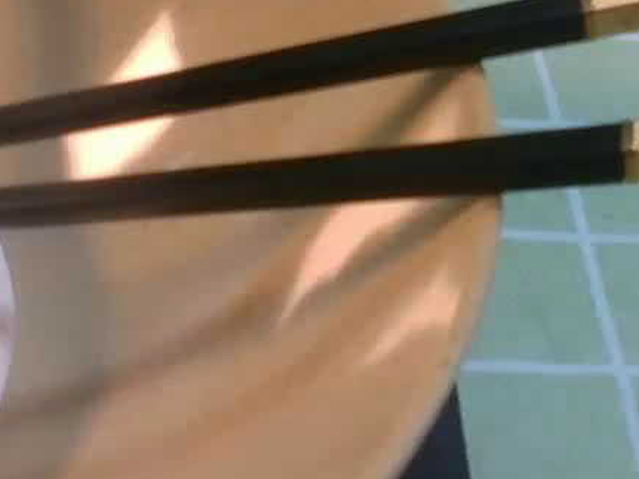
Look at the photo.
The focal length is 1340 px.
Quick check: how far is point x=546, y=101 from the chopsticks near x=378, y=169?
Around 17.6 cm, point to point.

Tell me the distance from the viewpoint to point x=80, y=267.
Maybe 26.2 cm.

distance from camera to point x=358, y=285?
The camera is 21.2 cm from point x=358, y=285.

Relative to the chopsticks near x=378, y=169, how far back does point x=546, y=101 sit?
About 16.6 cm further away.

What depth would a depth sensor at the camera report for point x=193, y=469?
About 21.8 cm.

